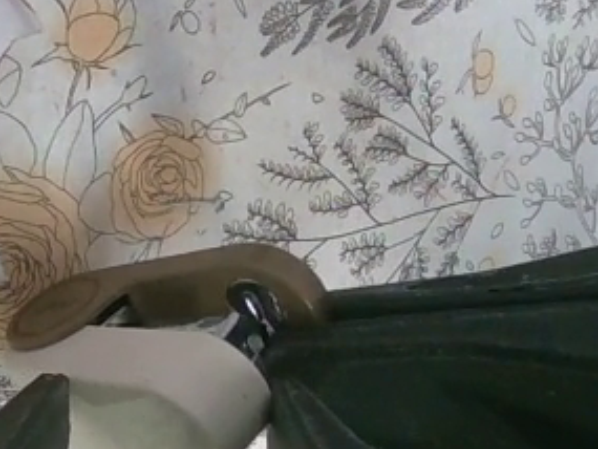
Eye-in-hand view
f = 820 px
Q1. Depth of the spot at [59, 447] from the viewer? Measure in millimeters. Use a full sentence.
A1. In this image, the depth of the spot at [59, 447] is roughly 126 mm.

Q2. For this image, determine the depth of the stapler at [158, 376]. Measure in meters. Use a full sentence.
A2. The z-distance from the camera to the stapler at [158, 376] is 0.131 m.

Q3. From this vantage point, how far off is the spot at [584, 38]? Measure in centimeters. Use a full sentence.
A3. The camera is separated from the spot at [584, 38] by 29.8 cm.

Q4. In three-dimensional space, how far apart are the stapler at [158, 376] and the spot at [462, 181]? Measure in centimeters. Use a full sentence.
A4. The distance separating the stapler at [158, 376] and the spot at [462, 181] is roughly 16.2 cm.

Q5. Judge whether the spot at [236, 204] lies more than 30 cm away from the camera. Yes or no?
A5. No

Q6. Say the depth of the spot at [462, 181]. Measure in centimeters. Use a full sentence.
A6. The spot at [462, 181] lies at roughly 27.0 cm from the camera.

